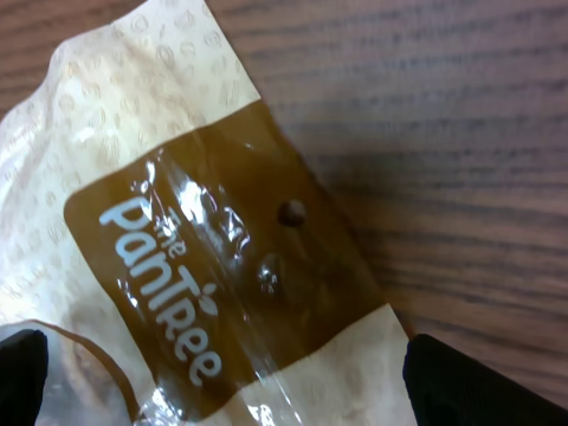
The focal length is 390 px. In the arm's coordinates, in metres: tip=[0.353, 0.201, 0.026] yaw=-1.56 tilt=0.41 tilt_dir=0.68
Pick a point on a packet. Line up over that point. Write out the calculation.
Packet: pixel (165, 244)
Going straight down, the gripper lands at: (241, 328)
Offset right in the picture ≈ -0.022 m
Offset up in the picture ≈ 0.024 m
Picture right, in the arm's axes = (cos(yaw), sin(yaw)) = (cos(-1.56), sin(-1.56)) = (0.011, -1.000)
Picture up, in the arm's axes = (-sin(yaw), cos(yaw)) = (1.000, 0.011)
Move = offset right × picture right + offset up × picture up = -0.022 × (0.011, -1.000) + 0.024 × (1.000, 0.011) = (0.024, 0.022) m
Goal = tip + move = (0.353, 0.201) + (0.024, 0.022) = (0.377, 0.223) m
Distance to move = √(0.024² + 0.022²) = 0.033 m
Already lined up (within 0.02 m)? 0.033 ≥ 0.02, so no
